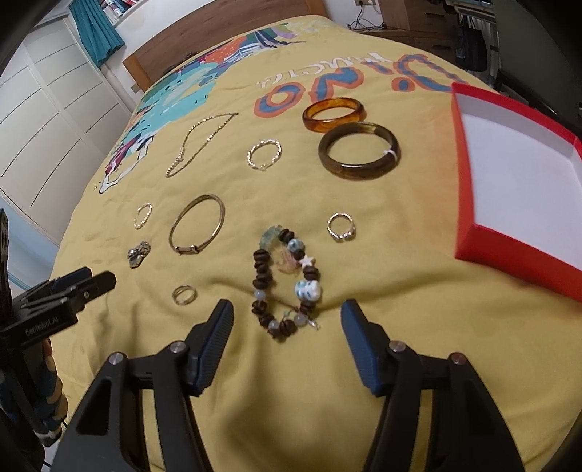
In this image, the depth of pixel (182,285) is roughly 171 mm.
The straight-line distance between pixel (175,288) and pixel (411,125) is 274 mm.
Pixel (188,98) and pixel (291,112) are 539 mm apart.
The camera sees pixel (411,125) at a depth of 180 mm.
The estimated depth of pixel (188,98) from the camera is 560 mm.
The 3D distance between pixel (321,414) and pixel (182,285) comes to 144 mm.
